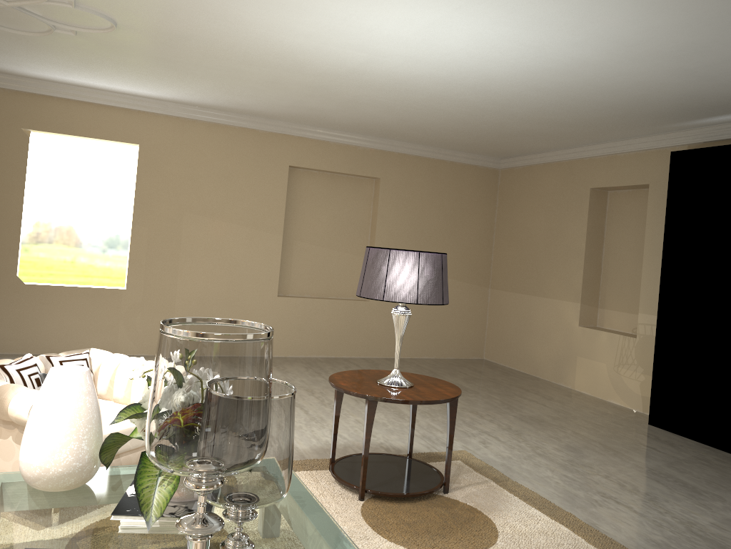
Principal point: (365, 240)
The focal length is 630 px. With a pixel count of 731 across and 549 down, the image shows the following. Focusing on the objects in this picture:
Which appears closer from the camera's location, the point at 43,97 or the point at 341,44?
the point at 341,44

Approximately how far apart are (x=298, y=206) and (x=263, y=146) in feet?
2.41

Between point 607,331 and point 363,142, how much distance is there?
3061mm

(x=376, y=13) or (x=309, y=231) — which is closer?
(x=376, y=13)

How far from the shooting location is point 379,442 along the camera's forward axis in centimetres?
387

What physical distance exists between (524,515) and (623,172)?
3.75 metres

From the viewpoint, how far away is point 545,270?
6.59 m

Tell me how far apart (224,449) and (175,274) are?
502 cm

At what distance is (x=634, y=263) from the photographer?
5.83m

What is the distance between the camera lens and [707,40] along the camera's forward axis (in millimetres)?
3168

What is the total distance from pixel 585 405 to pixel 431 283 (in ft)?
10.2

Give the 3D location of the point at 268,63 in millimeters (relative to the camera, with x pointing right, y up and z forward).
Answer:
(-662, 1203, 4294)

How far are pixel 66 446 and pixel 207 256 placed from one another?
4187 millimetres

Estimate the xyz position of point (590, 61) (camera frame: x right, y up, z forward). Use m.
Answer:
(1.30, 1.03, 3.66)

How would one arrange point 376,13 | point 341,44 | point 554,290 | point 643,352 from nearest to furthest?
point 376,13 → point 341,44 → point 643,352 → point 554,290

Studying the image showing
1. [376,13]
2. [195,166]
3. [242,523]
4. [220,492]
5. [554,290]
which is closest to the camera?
[220,492]

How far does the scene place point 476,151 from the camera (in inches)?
278

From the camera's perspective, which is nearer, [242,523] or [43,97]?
[242,523]

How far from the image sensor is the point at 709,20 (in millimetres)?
2921

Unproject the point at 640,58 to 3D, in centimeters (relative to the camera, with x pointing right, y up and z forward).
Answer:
(153, 101, 352)

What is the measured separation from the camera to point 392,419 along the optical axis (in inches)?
174

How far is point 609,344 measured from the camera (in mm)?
5712

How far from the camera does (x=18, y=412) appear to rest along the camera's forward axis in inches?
89.1
